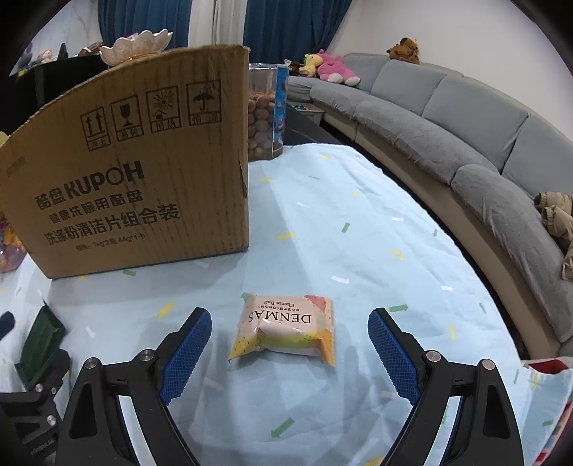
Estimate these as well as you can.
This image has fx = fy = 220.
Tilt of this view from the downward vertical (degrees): 47 deg
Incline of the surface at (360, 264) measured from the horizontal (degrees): 0 deg
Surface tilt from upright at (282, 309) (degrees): 74 deg
